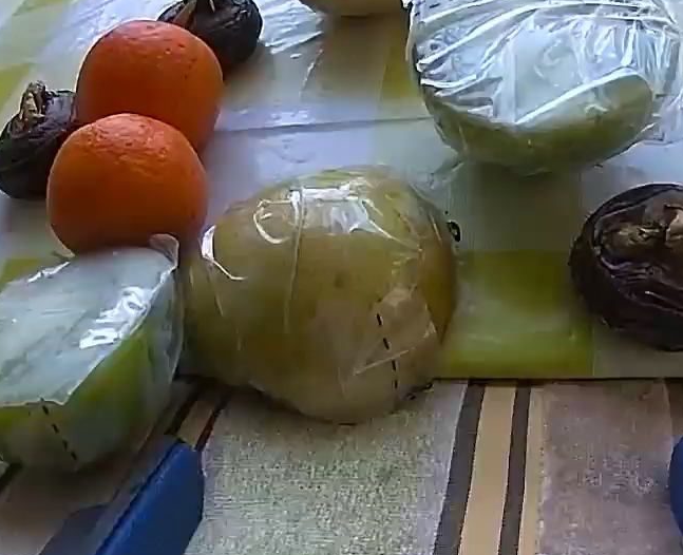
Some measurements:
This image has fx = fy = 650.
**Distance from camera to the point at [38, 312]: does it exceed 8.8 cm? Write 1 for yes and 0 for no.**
1

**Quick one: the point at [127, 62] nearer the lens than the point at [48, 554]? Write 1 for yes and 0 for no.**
0

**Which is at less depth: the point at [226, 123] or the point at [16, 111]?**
the point at [226, 123]

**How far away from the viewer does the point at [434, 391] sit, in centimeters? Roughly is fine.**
13 cm

